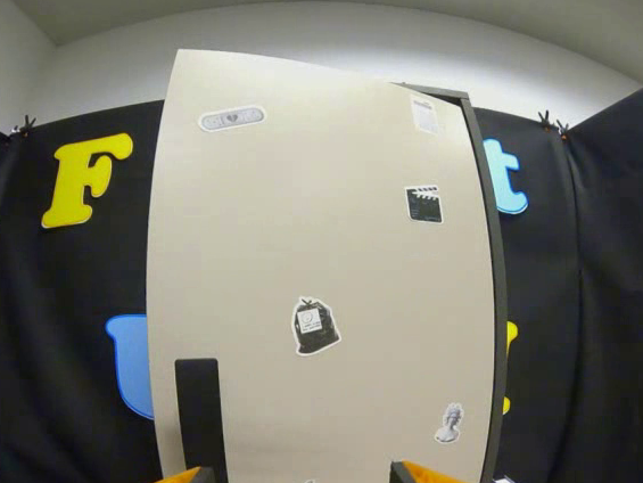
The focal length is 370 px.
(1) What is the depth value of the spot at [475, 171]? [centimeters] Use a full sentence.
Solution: From the lens, the spot at [475, 171] is about 41.9 cm away.
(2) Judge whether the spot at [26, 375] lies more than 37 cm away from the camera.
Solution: Yes.
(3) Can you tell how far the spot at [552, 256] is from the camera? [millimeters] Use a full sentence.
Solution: The spot at [552, 256] is at a depth of 972 mm.
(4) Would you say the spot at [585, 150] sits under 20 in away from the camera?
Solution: No.
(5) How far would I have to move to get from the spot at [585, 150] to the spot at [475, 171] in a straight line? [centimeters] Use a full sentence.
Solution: The 3D distance between the spot at [585, 150] and the spot at [475, 171] comes to 94.7 cm.
